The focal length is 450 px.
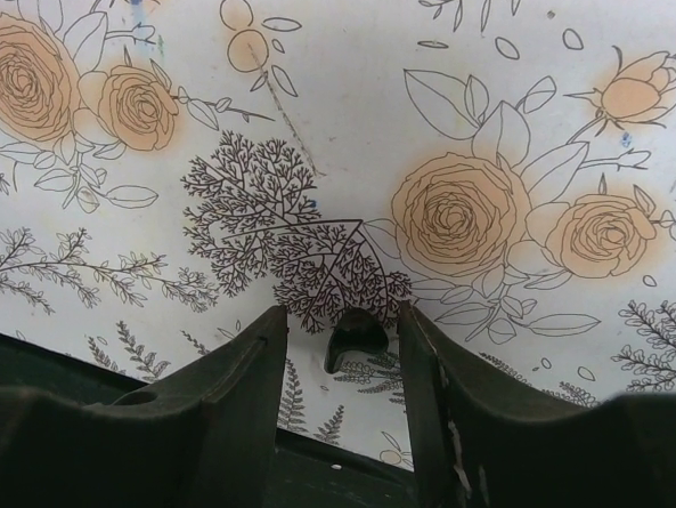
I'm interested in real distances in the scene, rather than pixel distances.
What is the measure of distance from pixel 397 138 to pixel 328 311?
0.209ft

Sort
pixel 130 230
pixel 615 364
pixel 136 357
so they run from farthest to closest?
1. pixel 136 357
2. pixel 130 230
3. pixel 615 364

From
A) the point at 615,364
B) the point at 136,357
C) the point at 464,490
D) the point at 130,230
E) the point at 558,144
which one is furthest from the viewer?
the point at 136,357

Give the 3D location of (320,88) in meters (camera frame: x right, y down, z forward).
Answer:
(-0.005, -0.047, 0.129)

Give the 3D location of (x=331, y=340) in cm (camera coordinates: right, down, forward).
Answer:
(-0.2, 3.1, 15.9)

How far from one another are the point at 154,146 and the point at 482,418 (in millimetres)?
132

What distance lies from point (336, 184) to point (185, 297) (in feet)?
0.247

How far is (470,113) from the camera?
122 millimetres

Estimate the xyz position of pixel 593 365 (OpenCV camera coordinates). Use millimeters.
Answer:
(84, 37, 143)

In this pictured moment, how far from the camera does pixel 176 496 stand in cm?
5.9

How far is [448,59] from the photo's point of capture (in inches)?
4.65

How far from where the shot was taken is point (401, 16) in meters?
0.117

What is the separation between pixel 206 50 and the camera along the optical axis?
5.19 inches

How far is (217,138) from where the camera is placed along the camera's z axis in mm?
142

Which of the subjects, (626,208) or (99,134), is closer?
(626,208)

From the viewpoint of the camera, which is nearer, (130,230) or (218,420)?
(218,420)

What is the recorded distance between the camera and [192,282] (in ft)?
0.546

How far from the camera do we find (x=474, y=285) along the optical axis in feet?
0.464

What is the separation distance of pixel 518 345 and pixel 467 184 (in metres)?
0.057

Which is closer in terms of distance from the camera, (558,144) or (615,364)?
(558,144)

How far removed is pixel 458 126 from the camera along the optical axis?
124mm

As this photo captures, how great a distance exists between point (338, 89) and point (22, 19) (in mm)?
103

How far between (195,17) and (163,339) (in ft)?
0.389
